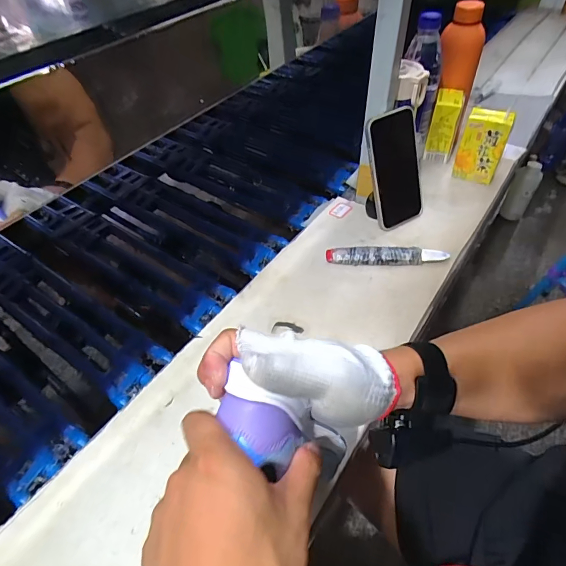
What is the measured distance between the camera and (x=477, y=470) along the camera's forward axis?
476 mm

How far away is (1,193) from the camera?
0.464 m

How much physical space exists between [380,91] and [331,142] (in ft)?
1.292

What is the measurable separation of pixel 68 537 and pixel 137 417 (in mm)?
115

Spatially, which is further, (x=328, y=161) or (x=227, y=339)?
(x=328, y=161)

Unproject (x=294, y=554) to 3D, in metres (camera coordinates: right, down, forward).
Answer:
(0.006, 0.147, 0.210)

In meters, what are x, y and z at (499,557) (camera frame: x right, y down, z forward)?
(0.229, 0.290, 0.411)

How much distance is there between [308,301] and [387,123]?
0.270 meters

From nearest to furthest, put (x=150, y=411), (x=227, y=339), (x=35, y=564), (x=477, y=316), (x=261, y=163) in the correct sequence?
(x=227, y=339) → (x=35, y=564) → (x=150, y=411) → (x=261, y=163) → (x=477, y=316)

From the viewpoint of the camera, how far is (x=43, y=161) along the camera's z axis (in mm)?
650

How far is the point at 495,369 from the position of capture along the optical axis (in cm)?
31.8

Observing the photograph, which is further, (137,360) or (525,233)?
(525,233)

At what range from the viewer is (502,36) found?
116.5 cm

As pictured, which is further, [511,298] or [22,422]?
[511,298]

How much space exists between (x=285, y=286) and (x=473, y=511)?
1.158ft

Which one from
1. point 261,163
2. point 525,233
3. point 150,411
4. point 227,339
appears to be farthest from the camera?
point 525,233

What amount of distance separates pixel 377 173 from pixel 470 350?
1.032 ft

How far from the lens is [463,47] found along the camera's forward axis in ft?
2.146

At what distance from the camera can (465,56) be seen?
2.191 ft

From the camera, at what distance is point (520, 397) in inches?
12.73

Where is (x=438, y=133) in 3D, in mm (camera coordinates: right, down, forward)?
(269, -258, 672)

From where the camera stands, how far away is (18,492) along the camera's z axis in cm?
43.9

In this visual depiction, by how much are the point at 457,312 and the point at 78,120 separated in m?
1.218
